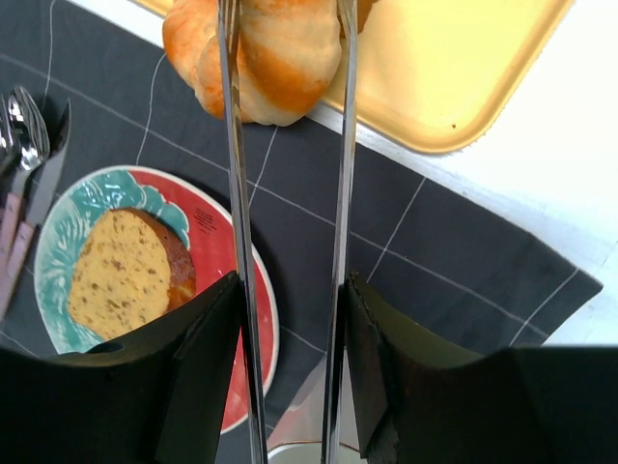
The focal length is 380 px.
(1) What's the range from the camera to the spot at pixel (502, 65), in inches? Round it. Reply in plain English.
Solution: I'd estimate 8in.
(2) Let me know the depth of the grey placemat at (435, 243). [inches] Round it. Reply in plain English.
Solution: 9in from the camera.
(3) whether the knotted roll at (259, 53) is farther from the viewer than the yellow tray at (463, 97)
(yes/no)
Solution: No.
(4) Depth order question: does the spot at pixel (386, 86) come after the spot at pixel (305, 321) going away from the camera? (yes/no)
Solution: No.
